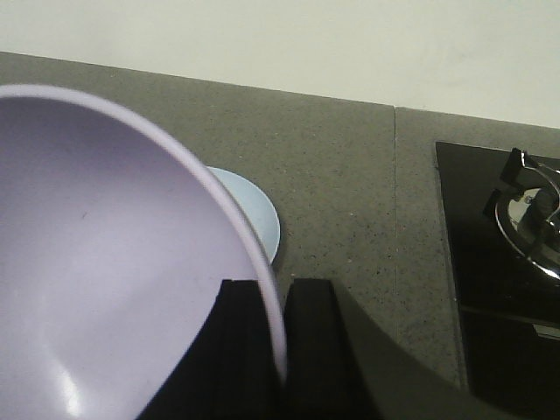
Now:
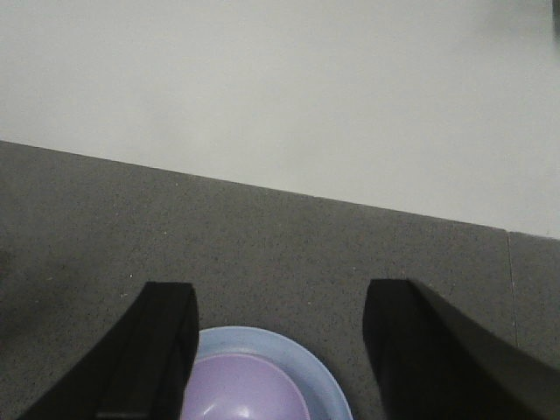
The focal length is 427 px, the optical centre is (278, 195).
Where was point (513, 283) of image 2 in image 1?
[395, 139]
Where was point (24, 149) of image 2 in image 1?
out of view
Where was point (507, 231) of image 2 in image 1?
[394, 106]
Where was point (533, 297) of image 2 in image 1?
[409, 147]
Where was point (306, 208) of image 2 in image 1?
[234, 94]
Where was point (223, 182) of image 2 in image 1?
[156, 75]
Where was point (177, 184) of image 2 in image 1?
[112, 76]
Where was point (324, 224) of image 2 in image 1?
[250, 105]
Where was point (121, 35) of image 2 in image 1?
out of view
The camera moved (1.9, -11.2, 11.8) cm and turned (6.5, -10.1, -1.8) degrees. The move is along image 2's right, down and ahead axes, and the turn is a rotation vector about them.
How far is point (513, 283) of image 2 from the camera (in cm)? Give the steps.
Same point in image 1: (395, 139)
Lens distortion: small
Without the rotation = (395, 139) rotated by (-6.5, 10.1, 1.8) degrees = (481, 191)
Disparity in y = 191 − 283 = -92 px
Pixels from centre = 191 − 195 = -4 px
Depth = (focal length × move down − pixels from centre × move ahead) / disparity = (427 × (-11.2) − (-4) × 11.8) / (-92) = (-4782.4 − (-47.2)) / (-92) = -4735.2 / (-92) = 51.5 cm
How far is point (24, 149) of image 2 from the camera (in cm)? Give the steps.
Same point in image 1: out of view, so can't triangulate
Depth by eye ≈ 84.8 cm
